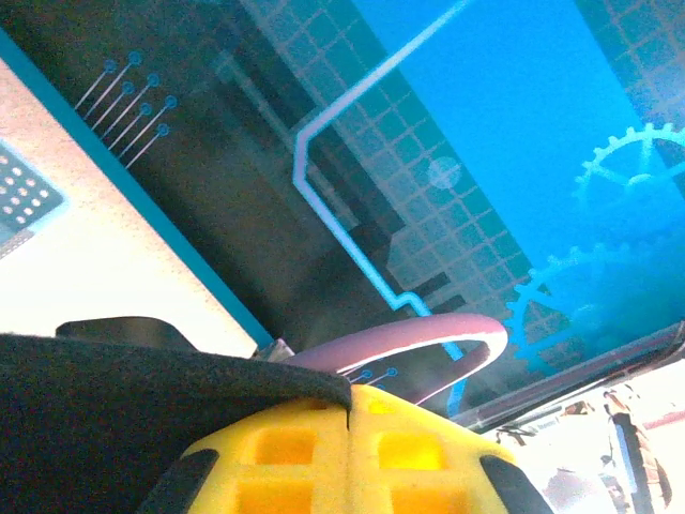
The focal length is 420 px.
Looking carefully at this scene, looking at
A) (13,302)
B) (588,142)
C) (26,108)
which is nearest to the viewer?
(13,302)

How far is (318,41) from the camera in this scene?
519 millimetres

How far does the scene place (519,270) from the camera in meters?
0.586

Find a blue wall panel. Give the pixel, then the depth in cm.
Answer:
(535, 129), 50.9 cm

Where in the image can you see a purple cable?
[428, 337]

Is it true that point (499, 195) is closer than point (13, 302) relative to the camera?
No

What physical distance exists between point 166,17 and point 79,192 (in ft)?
0.843

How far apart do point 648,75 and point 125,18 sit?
65.4cm

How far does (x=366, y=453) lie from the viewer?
0.063 metres

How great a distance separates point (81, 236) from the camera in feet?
1.672

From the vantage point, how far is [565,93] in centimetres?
48.8

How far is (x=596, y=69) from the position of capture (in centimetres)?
47.1

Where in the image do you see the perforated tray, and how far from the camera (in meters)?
(23,198), 0.420 meters

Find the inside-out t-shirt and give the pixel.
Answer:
[128, 418]

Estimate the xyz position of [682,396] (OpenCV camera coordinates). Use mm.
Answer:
(495, 204, 600)

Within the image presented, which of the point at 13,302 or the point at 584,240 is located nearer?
the point at 13,302

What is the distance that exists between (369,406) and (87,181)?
610 millimetres

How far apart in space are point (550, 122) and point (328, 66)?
0.932 feet

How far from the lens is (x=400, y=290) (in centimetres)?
63.5

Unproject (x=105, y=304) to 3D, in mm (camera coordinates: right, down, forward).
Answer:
(-279, 57, 486)

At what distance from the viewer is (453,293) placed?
2.035 ft
